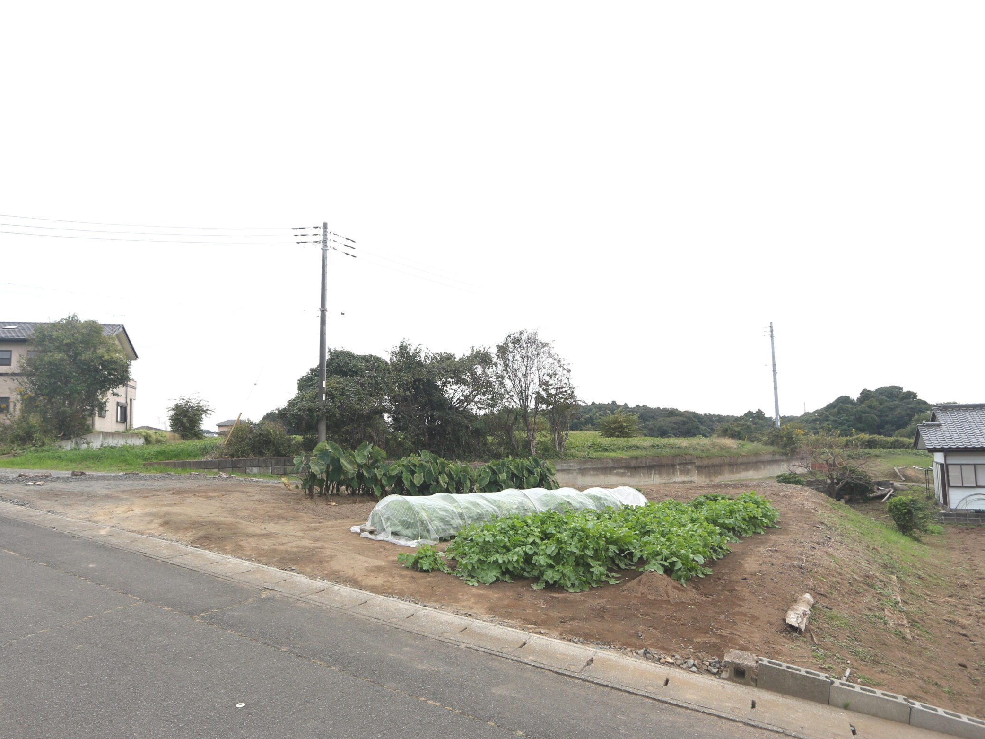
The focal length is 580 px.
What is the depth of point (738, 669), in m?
4.539
